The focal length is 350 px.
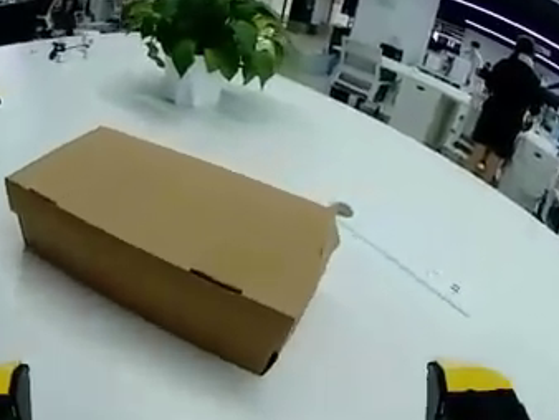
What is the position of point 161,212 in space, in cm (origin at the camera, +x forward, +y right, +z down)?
(27.9, -9.8, 0.2)

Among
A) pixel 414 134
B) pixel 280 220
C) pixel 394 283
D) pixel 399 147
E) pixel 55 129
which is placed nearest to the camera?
pixel 280 220

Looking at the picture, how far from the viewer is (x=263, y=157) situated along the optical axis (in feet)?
2.041

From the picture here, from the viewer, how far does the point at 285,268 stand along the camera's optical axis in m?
0.260

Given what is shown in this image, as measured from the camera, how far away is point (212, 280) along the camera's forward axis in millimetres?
232

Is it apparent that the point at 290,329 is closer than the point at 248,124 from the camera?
Yes

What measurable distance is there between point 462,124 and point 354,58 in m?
1.229

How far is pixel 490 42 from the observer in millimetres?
4819

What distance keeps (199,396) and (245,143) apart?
1.632 ft

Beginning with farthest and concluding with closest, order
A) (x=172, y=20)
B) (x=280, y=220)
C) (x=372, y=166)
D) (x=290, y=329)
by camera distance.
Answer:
1. (x=372, y=166)
2. (x=172, y=20)
3. (x=280, y=220)
4. (x=290, y=329)

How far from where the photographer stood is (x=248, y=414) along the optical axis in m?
0.242

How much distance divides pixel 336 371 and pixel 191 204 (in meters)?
0.204

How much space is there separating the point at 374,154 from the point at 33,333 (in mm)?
738

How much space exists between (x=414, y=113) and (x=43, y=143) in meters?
3.011

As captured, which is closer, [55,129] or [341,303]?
[341,303]

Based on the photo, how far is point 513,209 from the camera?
77.8cm

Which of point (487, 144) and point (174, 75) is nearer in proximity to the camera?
point (174, 75)

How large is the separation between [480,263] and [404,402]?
0.335m

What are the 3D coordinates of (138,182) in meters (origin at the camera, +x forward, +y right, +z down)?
(0.305, -0.131, -0.026)

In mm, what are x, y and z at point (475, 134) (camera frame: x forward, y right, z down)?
(2387, 1558, -581)

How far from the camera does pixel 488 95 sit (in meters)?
2.216

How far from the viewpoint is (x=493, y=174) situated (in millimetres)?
2366

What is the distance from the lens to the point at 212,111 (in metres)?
0.765
